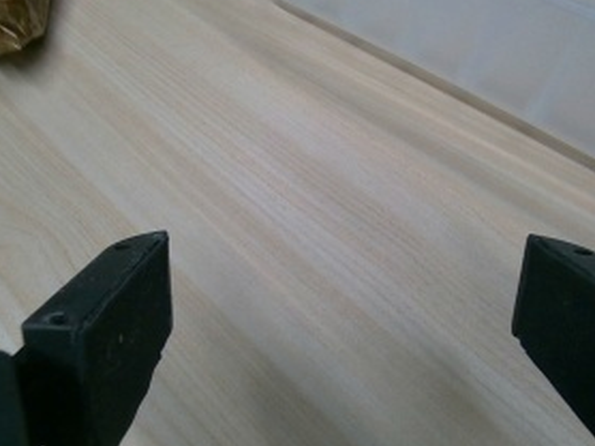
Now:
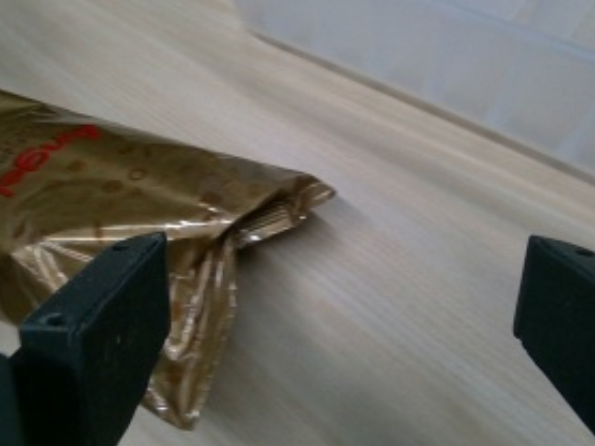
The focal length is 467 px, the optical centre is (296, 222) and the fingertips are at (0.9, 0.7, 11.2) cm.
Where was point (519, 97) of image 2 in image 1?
[567, 90]
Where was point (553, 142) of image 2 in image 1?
out of view
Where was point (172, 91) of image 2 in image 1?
[181, 52]
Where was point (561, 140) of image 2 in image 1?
out of view
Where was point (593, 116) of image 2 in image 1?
out of view
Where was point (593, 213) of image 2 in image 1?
out of view
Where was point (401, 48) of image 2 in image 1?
[441, 25]
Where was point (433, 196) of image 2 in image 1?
[461, 187]
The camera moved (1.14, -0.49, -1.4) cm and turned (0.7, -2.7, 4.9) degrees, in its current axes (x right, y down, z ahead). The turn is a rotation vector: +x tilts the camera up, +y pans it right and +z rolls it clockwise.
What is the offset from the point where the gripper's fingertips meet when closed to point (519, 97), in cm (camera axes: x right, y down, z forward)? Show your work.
Match in image 1: (567, 90)
Lens distortion: small
With the camera's turn undone = (567, 90) rotated by (-0.7, 2.7, -4.9) degrees = (584, 68)
Shift in x = 584 − 519 = 65 px
Pixels from centre = 584 − 296 = 288 px
Depth = (focal length × move right − pixels from centre × move ahead) / shift = (467 × 1.14 − 288 × (-1.4)) / 65 = (532.38 − (-403.2)) / 65 = 935.58 / 65 = 14.4 cm
Right of the camera = (x − centre x) × depth / focal length = (519 − 296) × 14.4 / 467 = 6.9 cm
Down from the camera = (y − centre y) × depth / focal length = (97 − 222) × 14.4 / 467 = -3.9 cm
From the fingertips = (right, down, depth) − fingertips = (6.9, -3.9, 14.4) − (0.9, 0.7, 11.2) = (6.0, -4.6, 3.2) cm
Between the fingers? no
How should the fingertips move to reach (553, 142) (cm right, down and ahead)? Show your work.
Match in image 1: out of view, so can't triangulate
Estimated depth ≈ 14.5 cm
Right of the camera = (x − centre x) × depth / focal length = (553 − 296) × 14.5 / 467 = 8.0 cm
Down from the camera = (y − centre y) × depth / focal length = (142 − 222) × 14.5 / 467 = -2.5 cm
From the fingertips = (right, down, depth) − fingertips = (8.0, -2.5, 14.5) − (0.9, 0.7, 11.2) = (7.1, -3.2, 3.3) cm
Between the fingers? no
